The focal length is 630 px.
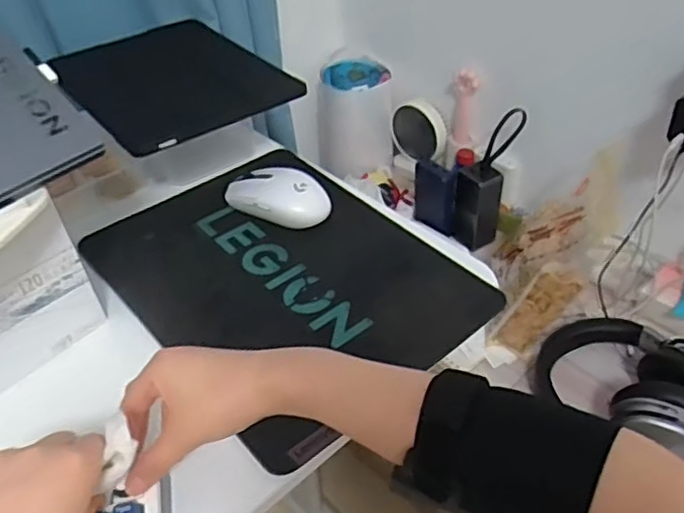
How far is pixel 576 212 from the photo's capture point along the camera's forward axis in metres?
0.761

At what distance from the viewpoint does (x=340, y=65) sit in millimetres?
1136

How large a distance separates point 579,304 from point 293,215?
483 millimetres

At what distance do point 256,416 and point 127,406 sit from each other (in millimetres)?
96

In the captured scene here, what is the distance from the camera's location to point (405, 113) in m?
1.105

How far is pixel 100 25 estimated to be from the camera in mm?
830

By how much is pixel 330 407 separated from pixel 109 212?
40.6 cm

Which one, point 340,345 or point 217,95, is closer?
point 340,345

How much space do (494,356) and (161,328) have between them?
0.455 metres

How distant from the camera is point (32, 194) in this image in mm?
435

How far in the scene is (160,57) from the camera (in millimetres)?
753

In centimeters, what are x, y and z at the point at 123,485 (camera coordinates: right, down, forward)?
(-13.4, 14.1, 39.0)

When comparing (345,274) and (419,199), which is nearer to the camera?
(345,274)

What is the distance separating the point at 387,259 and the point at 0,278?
0.313 m

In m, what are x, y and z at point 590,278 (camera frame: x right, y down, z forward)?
(0.345, 0.030, 0.849)

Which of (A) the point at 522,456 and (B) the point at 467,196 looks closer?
(A) the point at 522,456

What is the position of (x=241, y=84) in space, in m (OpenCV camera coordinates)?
(-0.105, -0.182, 0.679)

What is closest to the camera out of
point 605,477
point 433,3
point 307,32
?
point 605,477

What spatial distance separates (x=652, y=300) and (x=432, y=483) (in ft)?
2.154

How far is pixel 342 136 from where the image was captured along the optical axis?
1086 millimetres

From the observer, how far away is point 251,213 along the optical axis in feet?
2.096

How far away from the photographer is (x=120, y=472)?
353 mm

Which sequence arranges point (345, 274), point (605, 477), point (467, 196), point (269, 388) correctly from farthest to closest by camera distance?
1. point (467, 196)
2. point (345, 274)
3. point (269, 388)
4. point (605, 477)
